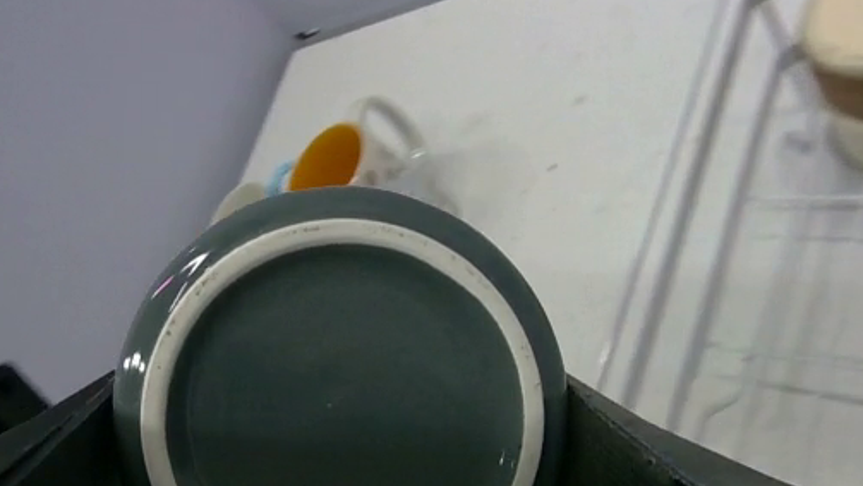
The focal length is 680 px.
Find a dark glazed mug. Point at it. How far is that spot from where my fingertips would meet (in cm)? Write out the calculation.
Where the fingertips would meet: pixel (340, 365), depth ≈ 14.9 cm
Dark glazed mug: pixel (342, 376), depth ≈ 11.0 cm
Ahead = object depth - fingertip depth = 11.0 - 14.9 = -3.9 cm
Right of the fingertips ≈ 0.1 cm
Down from the fingertips ≈ -0.3 cm
Total distance = √(ahead² + right² + down²) = √((-3.9)² + 0.1² + (-0.3)²) = 3.9 cm
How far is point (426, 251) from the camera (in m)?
0.109
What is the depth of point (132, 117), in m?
0.820
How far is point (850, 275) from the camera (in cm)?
34.7
